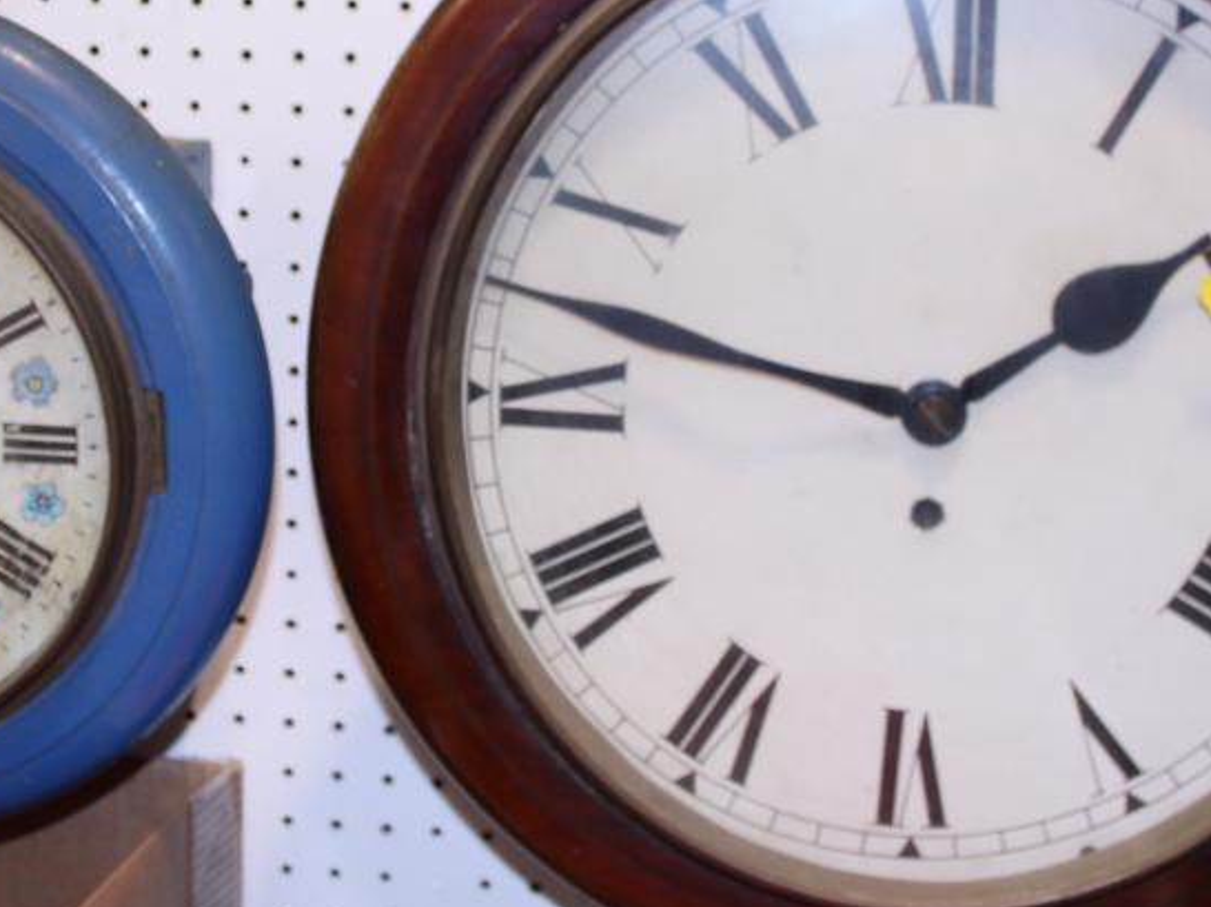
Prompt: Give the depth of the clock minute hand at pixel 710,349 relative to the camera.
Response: I'd say 20.4 inches.

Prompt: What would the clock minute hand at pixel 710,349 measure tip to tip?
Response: Somewhere around 5.1 inches.

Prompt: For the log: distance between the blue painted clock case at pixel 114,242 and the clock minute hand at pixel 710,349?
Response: About 7.1 inches.

